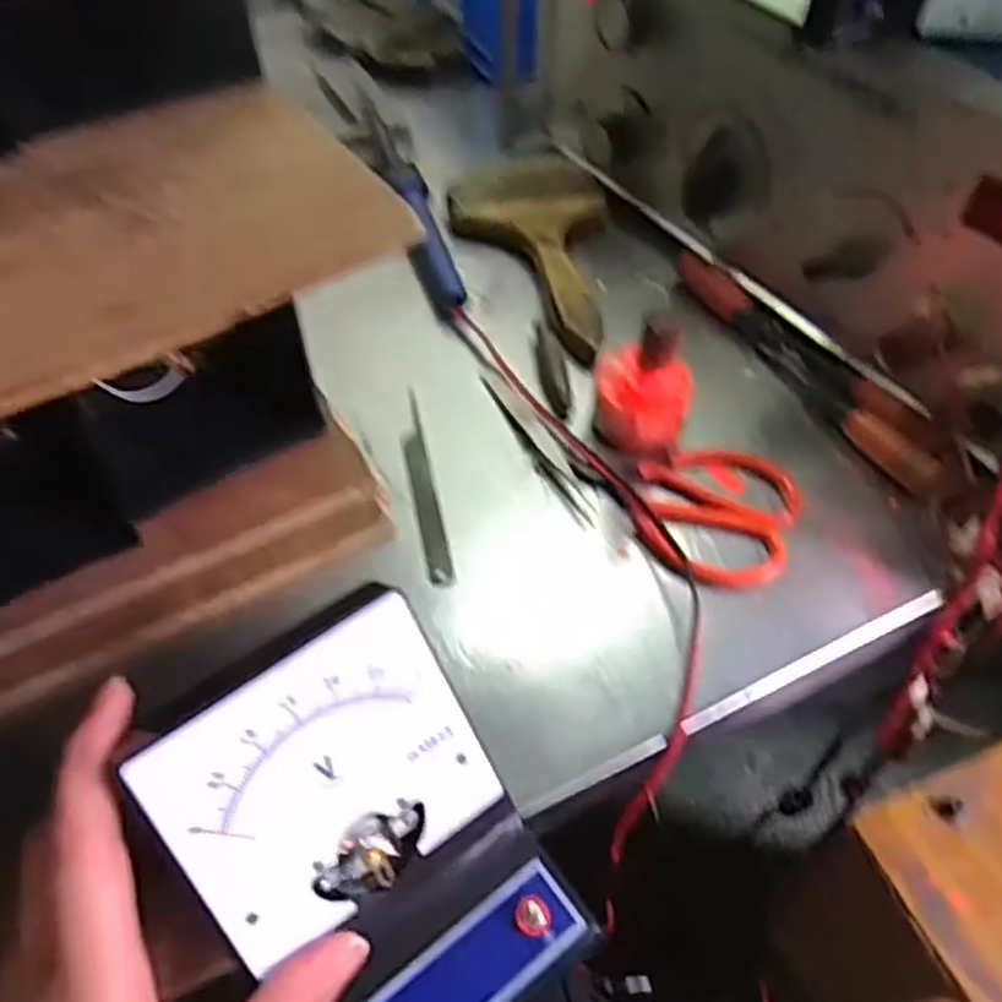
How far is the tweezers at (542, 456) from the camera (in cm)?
43.5
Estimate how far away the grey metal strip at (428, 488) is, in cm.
42.0
